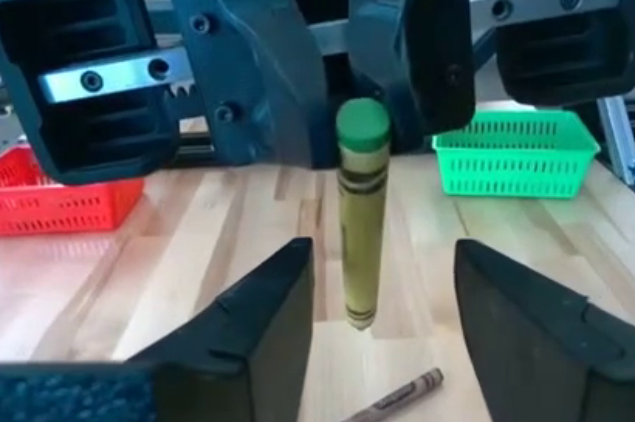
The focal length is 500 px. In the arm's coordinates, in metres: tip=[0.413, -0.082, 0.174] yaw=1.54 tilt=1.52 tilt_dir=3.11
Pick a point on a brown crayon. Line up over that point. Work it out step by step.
Brown crayon: pixel (426, 382)
Where the gripper would land: (386, 260)
Offset right in the picture ~ 0.036 m
Offset up in the picture ~ 0.133 m, ignoring height (the point only appears below the landing spot because of the viewpoint)
Picture right, in the arm's axes = (cos(yaw), sin(yaw)) = (cos(1.54), sin(1.54)) = (0.031, 1.000)
Picture up, in the arm's axes = (-sin(yaw), cos(yaw)) = (-1.000, 0.031)
Move = offset right * picture right + offset up * picture up = 0.036 * (0.031, 1.000) + 0.133 * (-1.000, 0.031) = (-0.132, 0.040) m
Target = tip + move = (0.413, -0.082) + (-0.132, 0.040) = (0.281, -0.042) m
Distance to move = sqrt((-0.132)**2 + 0.040**2) = 0.138 m
Already lined up (within 0.02 m)? 0.138 >= 0.02, so no
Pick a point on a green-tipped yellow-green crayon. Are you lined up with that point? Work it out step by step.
Green-tipped yellow-green crayon: pixel (361, 116)
Where the gripper would land: (386, 260)
Offset right in the picture ~ -0.005 m
Offset up in the picture ~ -0.023 m, ignoring height (the point only appears above the landing spot because of the viewpoint)
Picture right, in the arm's axes = (cos(yaw), sin(yaw)) = (cos(1.54), sin(1.54)) = (0.031, 1.000)
Picture up, in the arm's axes = (-sin(yaw), cos(yaw)) = (-1.000, 0.031)
Move = offset right * picture right + offset up * picture up = -0.005 * (0.031, 1.000) + (-0.023) * (-1.000, 0.031) = (0.023, -0.006) m
Target = tip + move = (0.413, -0.082) + (0.023, -0.006) = (0.436, -0.088) m
Distance to move = sqrt(0.023**2 + (-0.006)**2) = 0.024 m
Lined up (within 0.02 m)? 0.024 >= 0.02, so no
